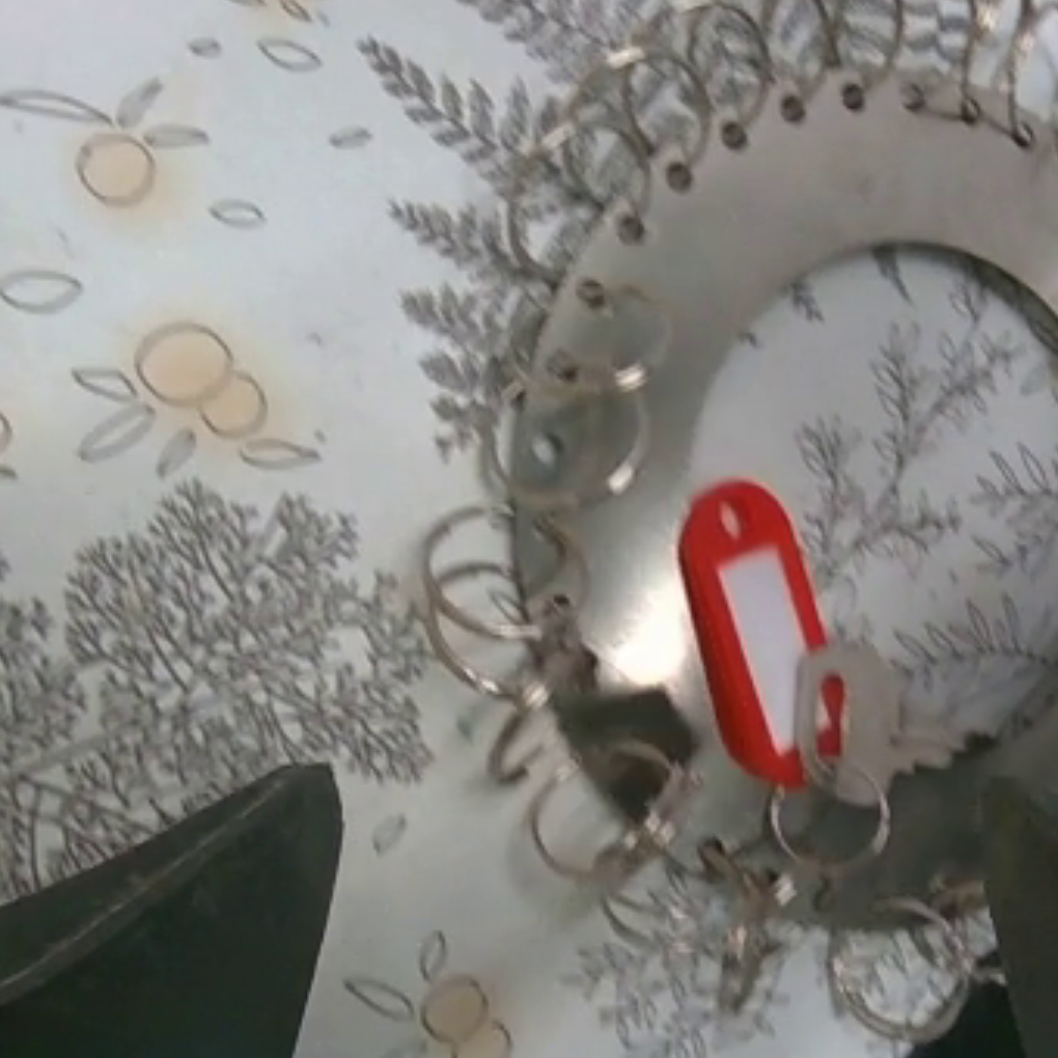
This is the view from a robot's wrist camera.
Prompt: If the silver key at [888, 745] were pushed a little toward the left edge of the frame, would it get farther from the centre?
(A) yes
(B) no
Response: B

Prompt: Does the red-tagged key at [757, 614] fall inside the left half of the frame?
(A) yes
(B) no
Response: B

